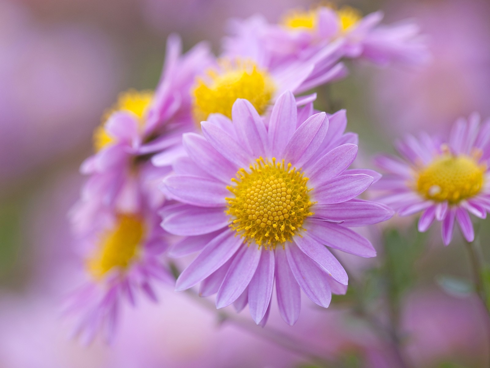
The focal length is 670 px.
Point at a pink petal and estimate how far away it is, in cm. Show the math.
Pixel: (354, 212)
Edge pixels: (311, 210), (393, 213)
Size in the image = √((393 − 311)² + (213 − 210)²) = 82 px
Physical size ≈ 1.9 cm
Distance = focal length × physical size ÷ size in the image = 670 × 1.9 ÷ 82 = 15.5 cm
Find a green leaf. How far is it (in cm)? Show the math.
Pixel: (455, 285)
Edge pixels: (435, 279), (473, 291)
Size in the image = √((473 − 435)² + (291 − 279)²) = 40 px
Physical size ≈ 1.0 cm
Distance = focal length × physical size ÷ size in the image = 670 × 1.0 ÷ 40 = 16.8 cm
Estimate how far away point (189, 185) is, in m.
0.162
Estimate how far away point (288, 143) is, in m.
0.159
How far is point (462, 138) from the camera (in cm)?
17.7
